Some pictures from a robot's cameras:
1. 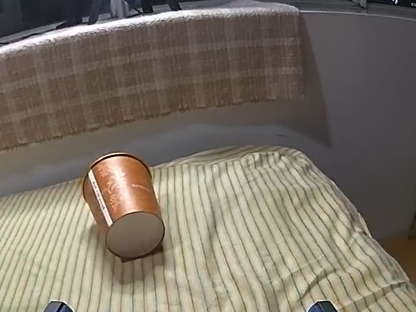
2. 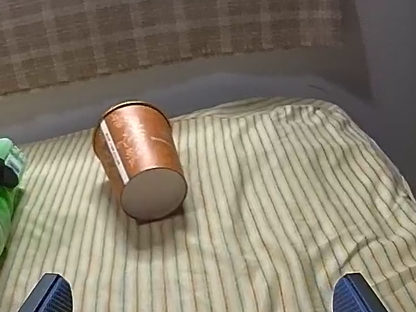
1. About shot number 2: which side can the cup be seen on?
left
